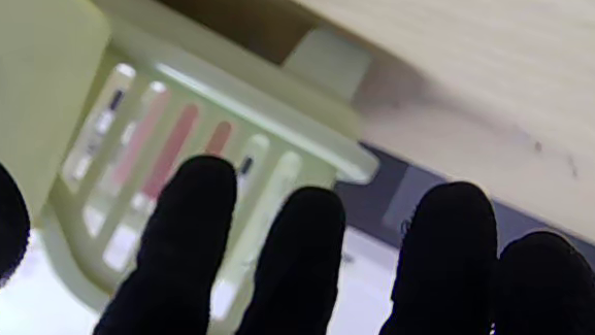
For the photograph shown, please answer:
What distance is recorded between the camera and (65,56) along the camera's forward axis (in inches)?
9.70

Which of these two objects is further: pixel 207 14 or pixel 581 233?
pixel 581 233

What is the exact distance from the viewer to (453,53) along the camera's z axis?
276 mm

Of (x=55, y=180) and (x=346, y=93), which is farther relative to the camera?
(x=346, y=93)

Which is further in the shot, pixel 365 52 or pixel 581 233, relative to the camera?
pixel 581 233

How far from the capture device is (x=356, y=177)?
1.063 ft

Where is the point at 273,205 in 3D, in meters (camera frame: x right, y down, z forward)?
(-0.014, 0.021, 0.312)

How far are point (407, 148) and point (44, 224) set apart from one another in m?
0.348

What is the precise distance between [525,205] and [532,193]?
0.188 feet

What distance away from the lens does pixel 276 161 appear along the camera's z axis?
1.025 feet

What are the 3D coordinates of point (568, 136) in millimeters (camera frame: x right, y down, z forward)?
(136, -15, 313)

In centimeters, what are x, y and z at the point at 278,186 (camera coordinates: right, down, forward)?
(-1.1, 1.0, 31.3)

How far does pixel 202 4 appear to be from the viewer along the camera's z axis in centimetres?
39.4

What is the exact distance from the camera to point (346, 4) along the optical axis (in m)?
0.280

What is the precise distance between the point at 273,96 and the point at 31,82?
121 millimetres

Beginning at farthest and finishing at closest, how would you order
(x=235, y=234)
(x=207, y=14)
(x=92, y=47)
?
(x=207, y=14)
(x=235, y=234)
(x=92, y=47)

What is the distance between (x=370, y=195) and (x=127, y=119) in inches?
18.04

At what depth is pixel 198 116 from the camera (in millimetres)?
303

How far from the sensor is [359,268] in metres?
0.703

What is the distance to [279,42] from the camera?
1.288ft

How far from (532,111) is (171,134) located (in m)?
0.184

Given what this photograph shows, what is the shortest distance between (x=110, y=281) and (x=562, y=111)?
0.235 metres

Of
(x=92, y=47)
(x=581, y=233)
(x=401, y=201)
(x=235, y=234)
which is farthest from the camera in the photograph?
(x=401, y=201)
